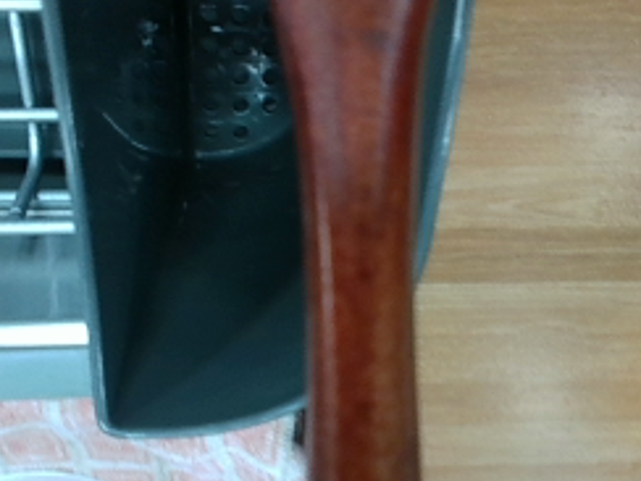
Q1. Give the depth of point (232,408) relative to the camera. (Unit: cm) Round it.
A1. Close to 15cm.

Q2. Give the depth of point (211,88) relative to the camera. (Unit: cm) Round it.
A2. Close to 22cm.

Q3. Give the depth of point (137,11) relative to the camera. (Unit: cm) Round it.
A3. Close to 15cm.

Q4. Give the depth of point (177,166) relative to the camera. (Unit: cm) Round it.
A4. Close to 21cm.

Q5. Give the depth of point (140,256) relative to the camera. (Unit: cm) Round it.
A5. Close to 16cm.

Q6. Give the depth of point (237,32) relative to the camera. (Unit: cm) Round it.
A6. Close to 21cm.

